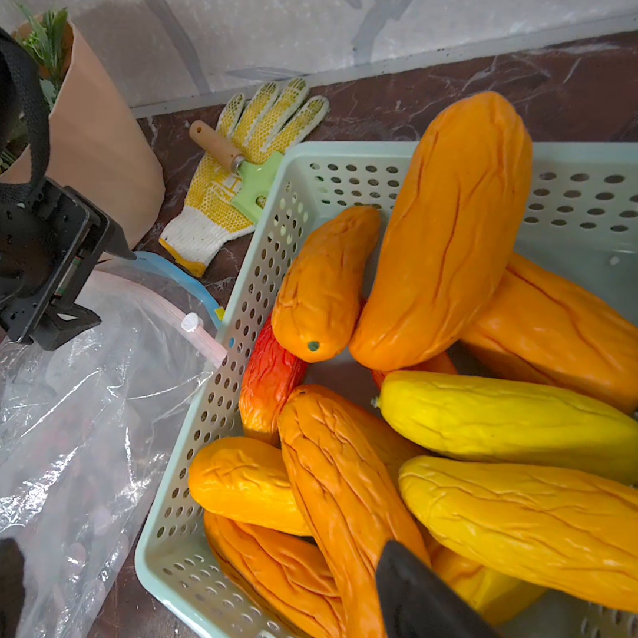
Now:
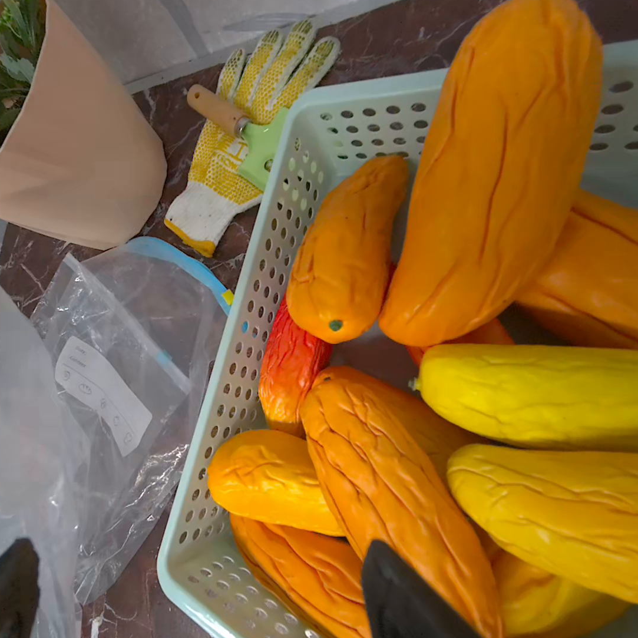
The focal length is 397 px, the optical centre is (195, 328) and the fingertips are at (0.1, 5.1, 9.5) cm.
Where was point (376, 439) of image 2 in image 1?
[342, 446]
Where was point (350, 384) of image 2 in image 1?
[322, 399]
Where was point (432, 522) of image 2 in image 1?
[384, 517]
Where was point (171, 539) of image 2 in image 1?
[149, 533]
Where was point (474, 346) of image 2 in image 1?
[426, 373]
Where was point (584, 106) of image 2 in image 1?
[517, 189]
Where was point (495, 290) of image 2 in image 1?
[444, 328]
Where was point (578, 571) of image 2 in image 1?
[496, 558]
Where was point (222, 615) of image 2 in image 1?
[195, 605]
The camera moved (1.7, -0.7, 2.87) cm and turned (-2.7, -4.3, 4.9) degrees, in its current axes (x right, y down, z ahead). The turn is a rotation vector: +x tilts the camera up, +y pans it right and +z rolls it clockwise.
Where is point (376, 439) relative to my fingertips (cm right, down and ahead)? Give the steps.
In image 1: (342, 446)
Lens distortion: small, but non-square pixels can throw off triangulation
Estimated depth ≈ 20.3 cm
Right of the camera ≈ 9.3 cm
Down from the camera ≈ 5.3 cm
Offset = (right, down, depth) − fingertips = (9.3, 5.3, 20.3) − (0.1, 5.1, 9.5) = (9.2, 0.2, 10.8) cm
Between the fingers? no
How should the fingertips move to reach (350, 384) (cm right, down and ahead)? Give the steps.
In image 1: (322, 399)
Lens distortion: small, but non-square pixels can throw off triangulation
Estimated depth ≈ 22.3 cm
Right of the camera ≈ 8.7 cm
Down from the camera ≈ 2.9 cm
Offset = (right, down, depth) − fingertips = (8.7, 2.9, 22.3) − (0.1, 5.1, 9.5) = (8.6, -2.2, 12.8) cm
Between the fingers? no
